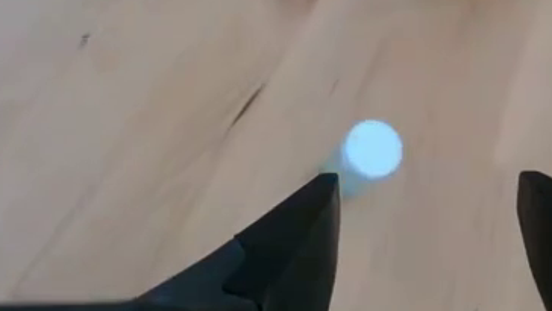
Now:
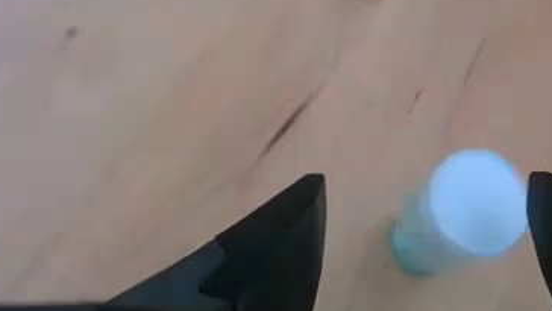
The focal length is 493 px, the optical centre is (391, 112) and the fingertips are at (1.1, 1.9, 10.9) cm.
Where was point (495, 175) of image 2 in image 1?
[384, 136]
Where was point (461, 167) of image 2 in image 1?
[366, 132]
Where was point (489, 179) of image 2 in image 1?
[381, 139]
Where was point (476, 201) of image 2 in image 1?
[375, 150]
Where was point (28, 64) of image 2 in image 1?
[54, 65]
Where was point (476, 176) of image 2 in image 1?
[374, 137]
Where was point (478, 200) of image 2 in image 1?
[376, 150]
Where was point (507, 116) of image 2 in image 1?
[396, 96]
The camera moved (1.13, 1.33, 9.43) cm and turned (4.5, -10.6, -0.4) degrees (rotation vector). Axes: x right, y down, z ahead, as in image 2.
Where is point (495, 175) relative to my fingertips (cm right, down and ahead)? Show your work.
Match in image 1: (384, 136)
Lens distortion: small
With the camera's turn undone = (384, 136) rotated by (-4.5, 10.6, 0.4) degrees = (476, 176)
Parallax in x = 476 - 495 = -19 px
Pixels from centre = 476 - 391 = 85 px
Depth = (focal length × move right - pixels from centre × move ahead) / parallax = (493 × 1.13 - 85 × 9.43) / (-19) = (557.09 - 801.55) / (-19) = -244.46 / (-19) = 12.9 cm
Right of the camera = (x - centre x) × depth / focal length = (495 - 391) × 12.9 / 493 = 2.7 cm
Down from the camera = (y - centre y) × depth / focal length = (175 - 112) × 12.9 / 493 = 1.6 cm
From the fingertips = (right, down, depth) - fingertips = (2.7, 1.6, 12.9) - (1.1, 1.9, 10.9) = (1.6, -0.3, 2.0) cm
Is that point where the fingertips would close? no
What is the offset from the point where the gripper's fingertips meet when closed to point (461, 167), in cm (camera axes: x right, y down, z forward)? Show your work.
Match in image 1: (366, 132)
Lens distortion: small
With the camera's turn undone = (366, 132) rotated by (-4.5, 10.6, 0.4) degrees = (458, 172)
Parallax in y = 172 - 167 = 5 px, too small to triangulate
Depth ≈ 12.6 cm
Right of the camera = (x - centre x) × depth / focal length = (461 - 391) × 12.6 / 493 = 1.8 cm
Down from the camera = (y - centre y) × depth / focal length = (167 - 112) × 12.6 / 493 = 1.4 cm
From the fingertips = (right, down, depth) - fingertips = (1.8, 1.4, 12.6) - (1.1, 1.9, 10.9) = (0.7, -0.5, 1.7) cm
Is that point where the fingertips would close? no
